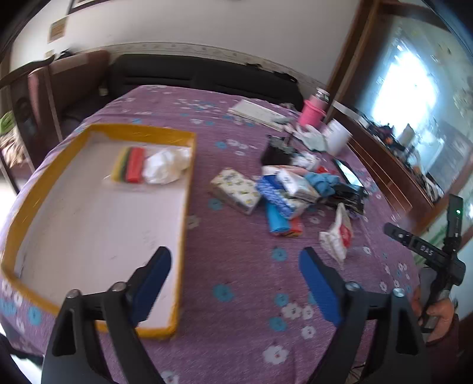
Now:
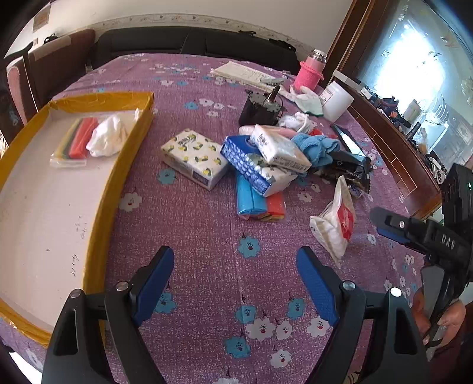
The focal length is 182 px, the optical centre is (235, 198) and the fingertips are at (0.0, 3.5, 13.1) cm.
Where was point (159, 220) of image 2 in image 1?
[215, 236]
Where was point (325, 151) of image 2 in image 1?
[329, 185]
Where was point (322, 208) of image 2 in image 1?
[327, 227]
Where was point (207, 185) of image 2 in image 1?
[248, 211]
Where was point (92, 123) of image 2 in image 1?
[142, 153]
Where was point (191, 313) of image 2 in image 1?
[244, 300]
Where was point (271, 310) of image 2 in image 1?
[298, 297]
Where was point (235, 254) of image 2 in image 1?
[271, 259]
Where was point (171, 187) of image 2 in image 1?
[220, 212]
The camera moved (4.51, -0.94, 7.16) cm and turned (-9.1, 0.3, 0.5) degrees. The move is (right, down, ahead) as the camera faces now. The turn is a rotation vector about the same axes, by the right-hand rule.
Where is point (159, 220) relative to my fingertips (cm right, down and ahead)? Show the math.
Match in image 1: (215, 236)
Lens distortion: too large to triangulate
Estimated depth ≈ 15.9 cm
Right of the camera ≈ -7.2 cm
Down from the camera ≈ 2.0 cm
Offset = (right, down, depth) − fingertips = (-7.2, 2.0, 15.9) − (0.0, 3.5, 13.1) = (-7.2, -1.5, 2.8) cm
Is that point where the fingertips would close? no
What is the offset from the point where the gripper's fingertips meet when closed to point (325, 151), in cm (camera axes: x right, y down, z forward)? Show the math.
Match in image 1: (329, 185)
Lens distortion: too large to triangulate
Estimated depth ≈ 20.0 cm
Right of the camera ≈ 11.0 cm
Down from the camera ≈ -5.9 cm
Offset = (right, down, depth) − fingertips = (11.0, -5.9, 20.0) − (0.0, 3.5, 13.1) = (11.0, -9.4, 6.9) cm
Is that point where the fingertips would close? no
